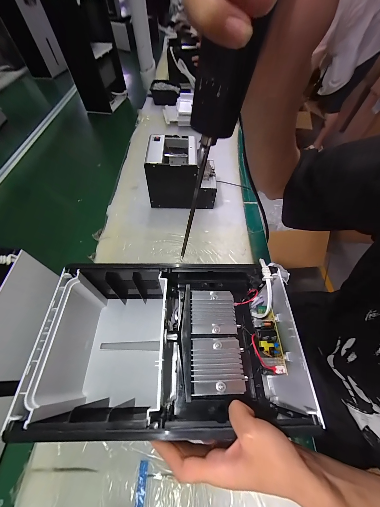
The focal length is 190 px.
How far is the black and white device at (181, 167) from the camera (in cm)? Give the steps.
Edge pixels: (177, 135), (177, 208)
Physical size ≈ 20.3 cm
Size in the image = 208 - 135 = 73 px
Distance = focal length · physical size / size in the image = 190 · 20.3 / 73 = 52.8 cm
